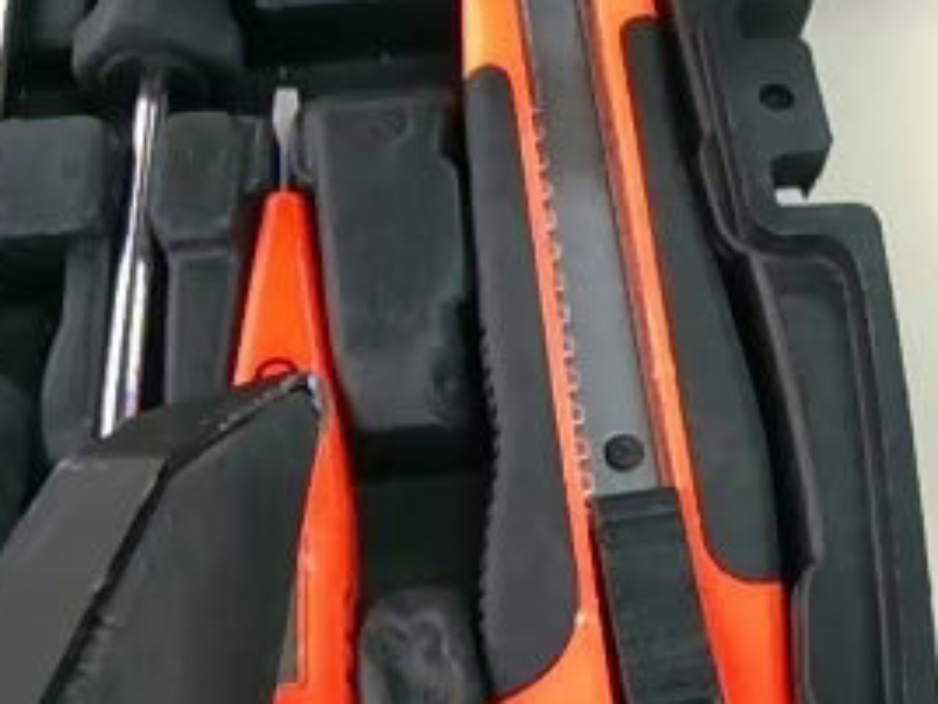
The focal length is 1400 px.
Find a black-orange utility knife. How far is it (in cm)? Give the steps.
Location: (631, 572)
Edges: (497, 433), (759, 424)
Size in pixels = sqrt((759 - 497)**2 + (433 - 424)**2) = 262 px
Physical size ~ 3.3 cm
Distance = focal length * physical size / size in pixels = 1400 * 3.3 / 262 = 17.6 cm
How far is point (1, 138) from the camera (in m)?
0.193
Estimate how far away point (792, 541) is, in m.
0.171
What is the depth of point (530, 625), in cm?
16.0
